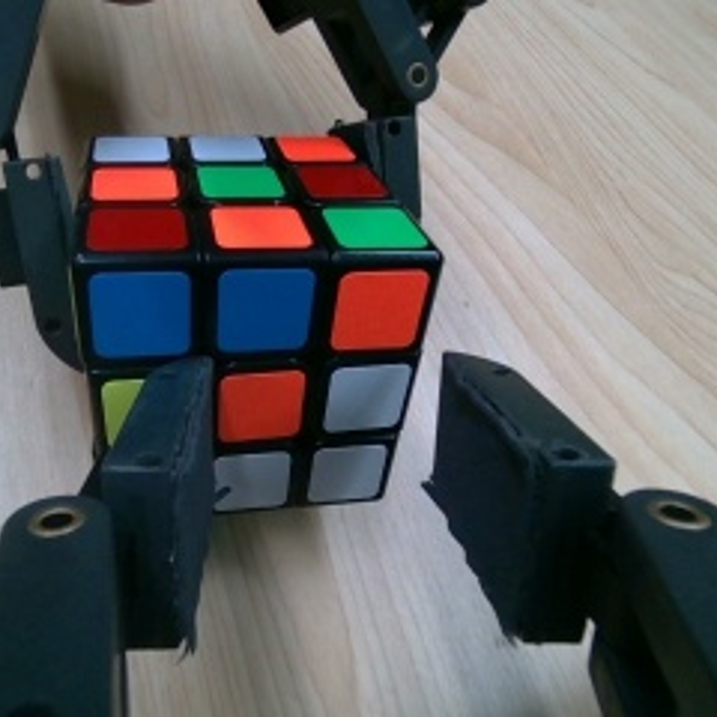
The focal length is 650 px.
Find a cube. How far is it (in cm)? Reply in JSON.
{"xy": [258, 315], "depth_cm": 8.7}
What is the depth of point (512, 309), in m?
0.196
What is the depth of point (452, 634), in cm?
14.0
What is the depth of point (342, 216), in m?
0.092
